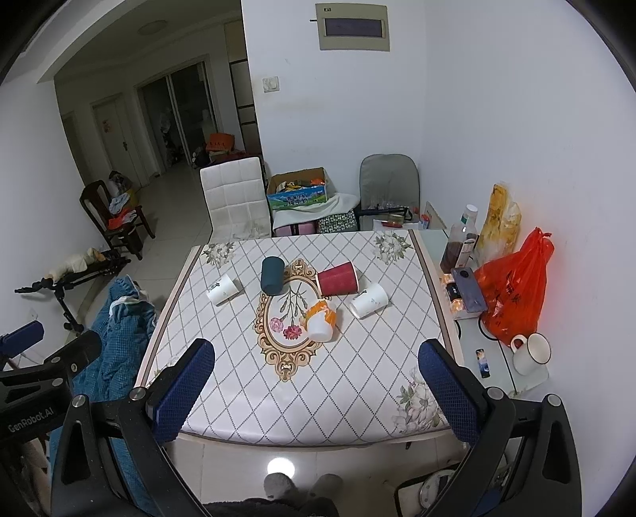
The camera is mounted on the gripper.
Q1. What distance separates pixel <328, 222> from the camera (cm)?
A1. Estimated at 147.0 centimeters.

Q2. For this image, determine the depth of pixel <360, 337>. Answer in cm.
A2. Depth: 63.1 centimeters.

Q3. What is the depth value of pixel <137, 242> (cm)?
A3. Looks like 222.9 centimeters.

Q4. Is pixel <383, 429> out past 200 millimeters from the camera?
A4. Yes.

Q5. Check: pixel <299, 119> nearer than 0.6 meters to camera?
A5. No.

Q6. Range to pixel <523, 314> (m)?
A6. Looks like 0.471 meters.

